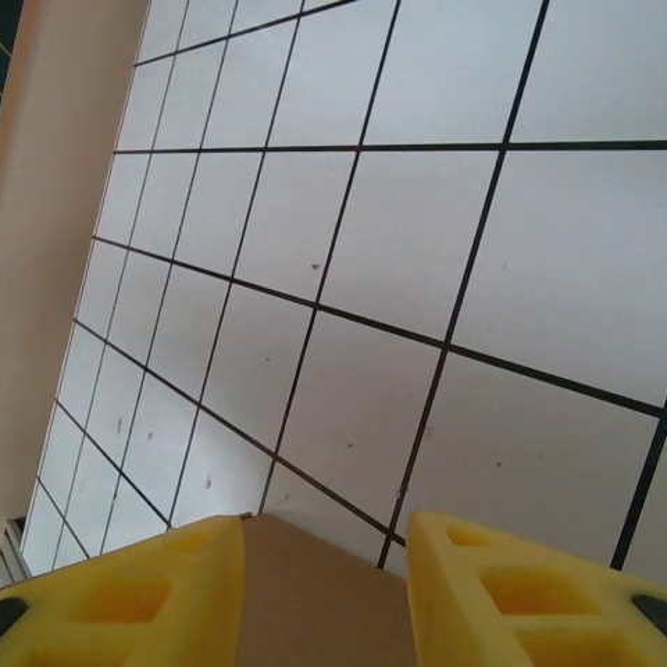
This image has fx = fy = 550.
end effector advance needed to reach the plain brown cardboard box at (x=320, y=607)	101mm
